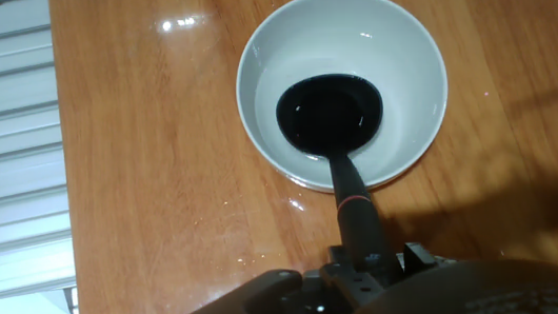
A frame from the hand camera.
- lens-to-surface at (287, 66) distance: 0.471 m.
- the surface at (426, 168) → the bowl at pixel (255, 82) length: 0.187 m.
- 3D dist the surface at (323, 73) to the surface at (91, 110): 0.241 m.
